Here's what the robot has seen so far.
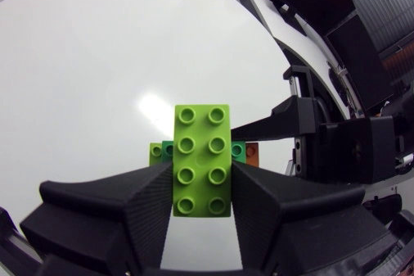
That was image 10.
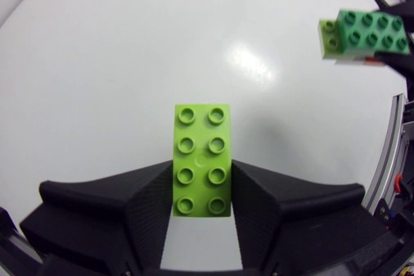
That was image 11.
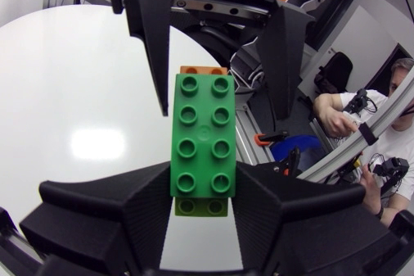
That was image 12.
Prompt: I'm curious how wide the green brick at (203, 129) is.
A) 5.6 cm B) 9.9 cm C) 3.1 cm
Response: C) 3.1 cm

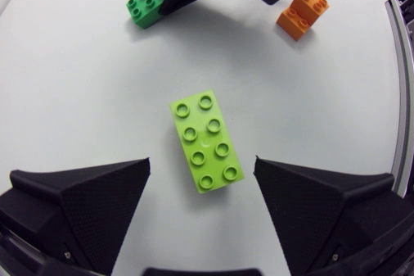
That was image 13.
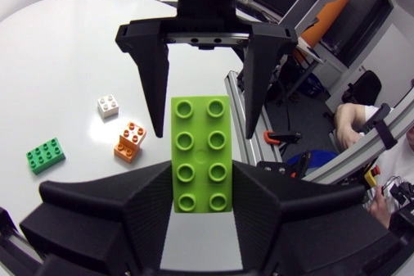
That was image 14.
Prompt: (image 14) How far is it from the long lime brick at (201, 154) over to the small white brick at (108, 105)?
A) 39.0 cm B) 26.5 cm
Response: B) 26.5 cm

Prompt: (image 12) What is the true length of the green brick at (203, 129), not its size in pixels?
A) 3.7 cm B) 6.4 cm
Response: B) 6.4 cm

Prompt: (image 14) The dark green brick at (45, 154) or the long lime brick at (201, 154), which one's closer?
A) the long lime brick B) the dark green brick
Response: A) the long lime brick

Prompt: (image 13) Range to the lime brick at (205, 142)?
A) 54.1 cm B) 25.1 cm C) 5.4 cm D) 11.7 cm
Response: D) 11.7 cm

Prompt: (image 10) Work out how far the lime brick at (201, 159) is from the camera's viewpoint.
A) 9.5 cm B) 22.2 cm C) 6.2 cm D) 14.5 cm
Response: A) 9.5 cm

